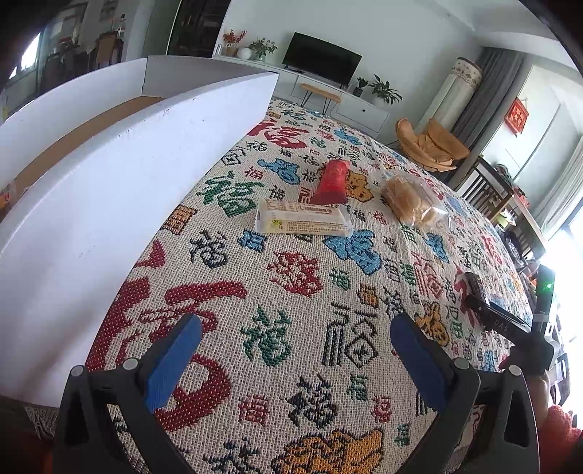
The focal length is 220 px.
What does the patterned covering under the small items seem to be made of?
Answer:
Woven fabric
Find the depth of the patterned tablecloth @ (292, 292).
Answer:
Depth: 177 millimeters.
Please report how much more distance separates the camera from the spot at pixel (408, 268) than from the spot at pixel (217, 323).
Answer:
About 108 millimeters further away.
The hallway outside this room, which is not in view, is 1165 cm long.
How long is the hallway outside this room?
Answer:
The hallway is 1165 cm long.
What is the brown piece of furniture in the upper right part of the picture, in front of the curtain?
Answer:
It is a brown chair.
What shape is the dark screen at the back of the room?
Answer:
The dark screen is rectangular.
For the log: distance between the patterned tablecloth @ (292, 292) and the spot at pixel (315, 107)?
Answer:
About 2760 millimeters, straight-line.
